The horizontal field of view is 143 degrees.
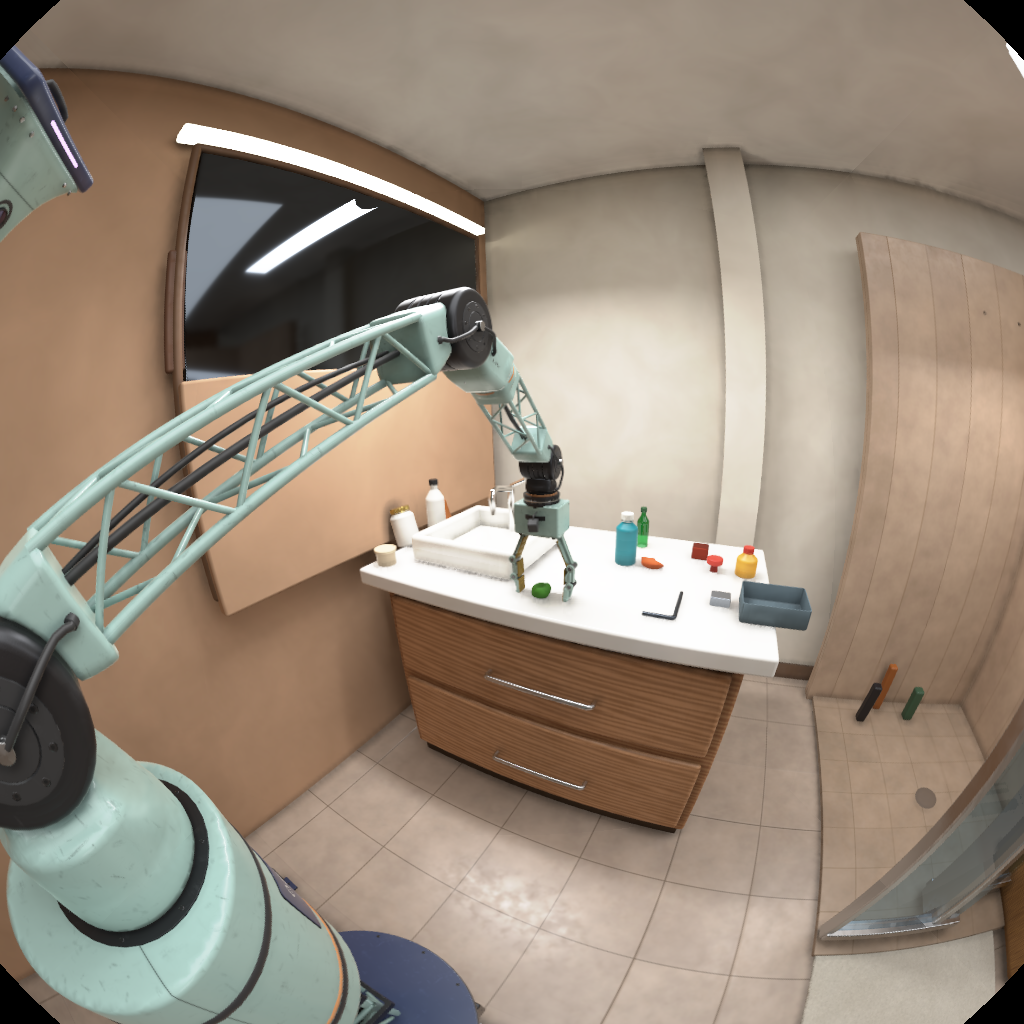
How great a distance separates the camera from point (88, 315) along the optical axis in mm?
527

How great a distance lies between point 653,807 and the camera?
1013 millimetres

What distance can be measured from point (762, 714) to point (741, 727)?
15.2 cm

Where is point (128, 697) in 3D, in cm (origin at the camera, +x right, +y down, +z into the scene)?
(-105.0, 50.8, 69.3)

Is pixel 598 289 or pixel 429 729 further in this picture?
pixel 598 289

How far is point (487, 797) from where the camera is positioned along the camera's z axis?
129.3cm

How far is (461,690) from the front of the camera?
4.212ft

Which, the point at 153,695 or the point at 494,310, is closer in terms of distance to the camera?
the point at 153,695

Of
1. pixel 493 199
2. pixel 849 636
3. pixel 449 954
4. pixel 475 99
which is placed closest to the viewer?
pixel 449 954

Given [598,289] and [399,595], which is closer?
[399,595]

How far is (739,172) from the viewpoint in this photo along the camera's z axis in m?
1.121

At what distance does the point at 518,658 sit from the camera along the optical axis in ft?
3.589

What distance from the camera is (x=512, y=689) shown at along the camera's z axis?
1141mm

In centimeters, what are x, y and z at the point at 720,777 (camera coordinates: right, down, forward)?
(82.7, 105.3, 124.8)

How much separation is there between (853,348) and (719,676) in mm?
1529

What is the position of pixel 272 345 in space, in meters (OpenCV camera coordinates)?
(-0.696, -0.484, 0.990)

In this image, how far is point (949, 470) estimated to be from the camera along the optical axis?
1.000 metres

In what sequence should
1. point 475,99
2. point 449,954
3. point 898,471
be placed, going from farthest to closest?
point 898,471, point 475,99, point 449,954

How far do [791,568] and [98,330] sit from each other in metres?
2.665

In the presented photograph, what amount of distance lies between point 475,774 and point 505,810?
0.218 meters

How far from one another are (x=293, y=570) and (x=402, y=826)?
39.05 inches

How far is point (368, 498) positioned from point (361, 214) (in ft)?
3.455

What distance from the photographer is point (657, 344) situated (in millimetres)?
1691
